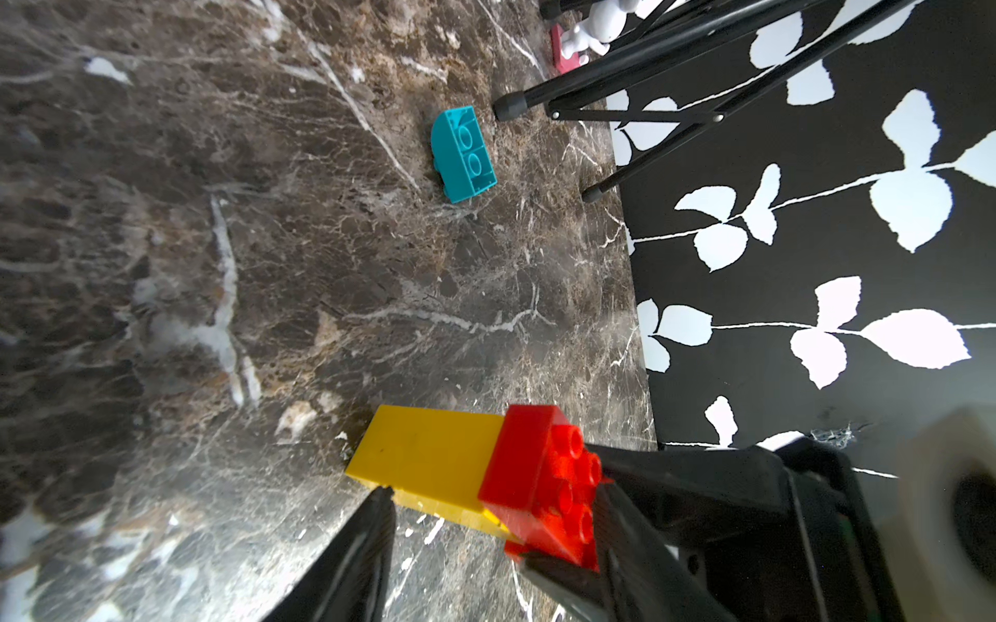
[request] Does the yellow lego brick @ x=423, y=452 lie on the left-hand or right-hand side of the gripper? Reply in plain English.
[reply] My answer: left.
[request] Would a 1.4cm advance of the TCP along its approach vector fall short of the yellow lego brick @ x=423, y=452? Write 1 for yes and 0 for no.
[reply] 1
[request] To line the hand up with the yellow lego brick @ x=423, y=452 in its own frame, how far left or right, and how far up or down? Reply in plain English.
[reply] The gripper should go 2.5cm to the left and 2.1cm down.
